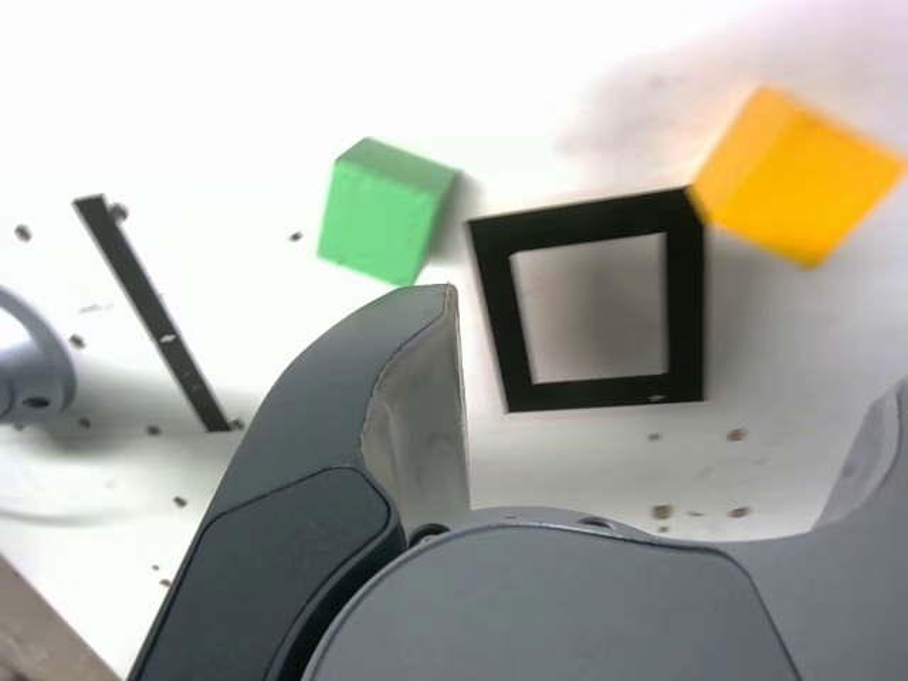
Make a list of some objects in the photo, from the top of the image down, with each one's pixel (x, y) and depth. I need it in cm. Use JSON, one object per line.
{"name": "orange cube", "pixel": [786, 178], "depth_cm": 16.8}
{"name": "green cube", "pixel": [386, 203], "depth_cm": 19.7}
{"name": "black strip", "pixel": [109, 239], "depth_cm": 27.6}
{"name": "black square frame", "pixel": [495, 239], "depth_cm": 23.9}

